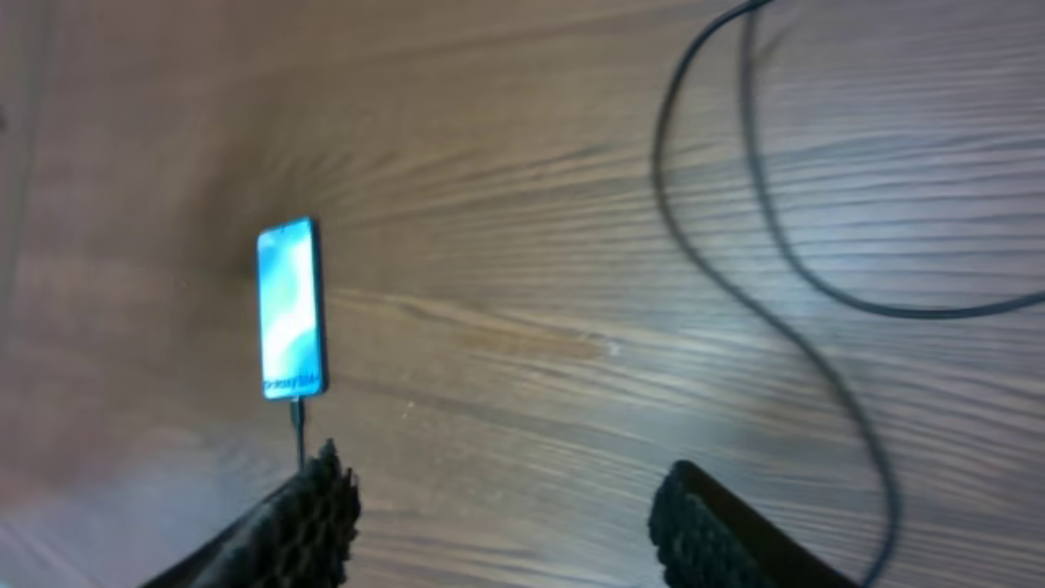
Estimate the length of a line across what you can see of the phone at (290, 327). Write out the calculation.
Physical size: about 15.9 cm
Endpoints: (285, 223), (295, 398)
Apparent size = sqrt((295 - 285)^2 + (398 - 223)^2) = 175 px
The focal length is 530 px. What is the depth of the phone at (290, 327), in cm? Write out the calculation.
Distance from the camera = focal length * physical size / apparent size = 530 * 15.9 / 175 = 48.2 cm
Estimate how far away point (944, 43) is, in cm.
28.5
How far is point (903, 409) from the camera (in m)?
0.280
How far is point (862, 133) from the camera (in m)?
0.299
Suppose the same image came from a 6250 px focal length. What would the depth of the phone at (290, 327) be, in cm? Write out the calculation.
Distance from the camera = focal length * physical size / apparent size = 6250 * 15.9 / 175 = 567.9 cm
